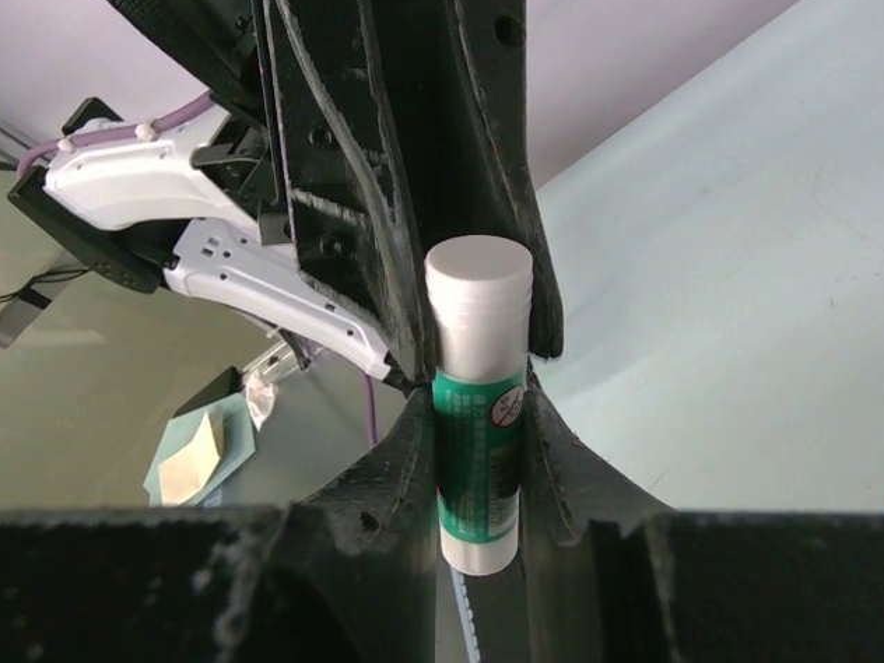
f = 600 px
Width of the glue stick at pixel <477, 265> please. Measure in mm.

17

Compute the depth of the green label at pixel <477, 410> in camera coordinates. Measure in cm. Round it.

11

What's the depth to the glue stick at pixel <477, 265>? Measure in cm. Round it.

11

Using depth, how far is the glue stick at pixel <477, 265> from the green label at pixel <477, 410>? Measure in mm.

28

